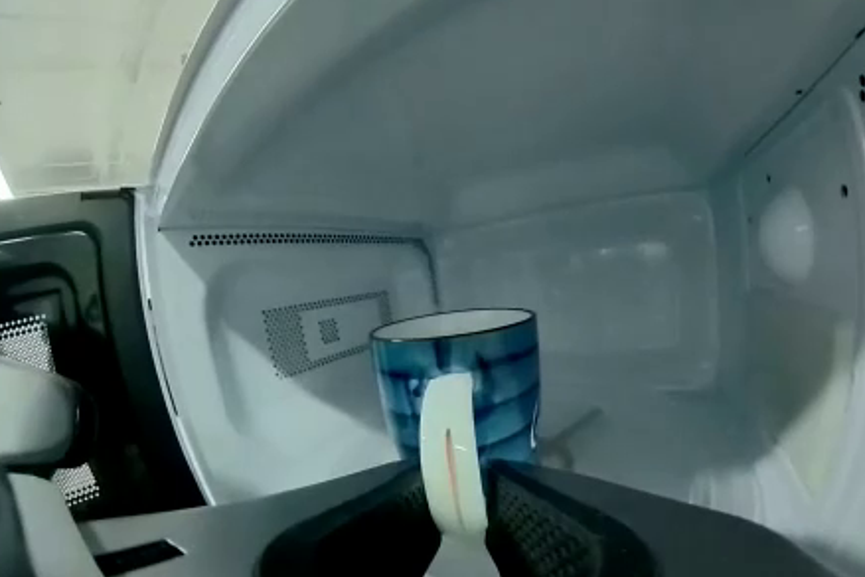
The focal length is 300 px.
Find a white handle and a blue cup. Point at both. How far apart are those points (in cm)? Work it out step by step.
White handle: at (447, 423), depth ≈ 8.5 cm
Blue cup: at (482, 354), depth ≈ 10.3 cm
Offset in the image plane ≈ 2.1 cm
Depth offset = 10.3 − 8.5 = 1.8 cm
Straight-line distance = √(offset in the image plane² + depth offset²) = √(2.1² + 1.8²) = 2.8 cm
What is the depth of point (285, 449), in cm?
18.6
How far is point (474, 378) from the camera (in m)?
0.10
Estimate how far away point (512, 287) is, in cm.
31.3
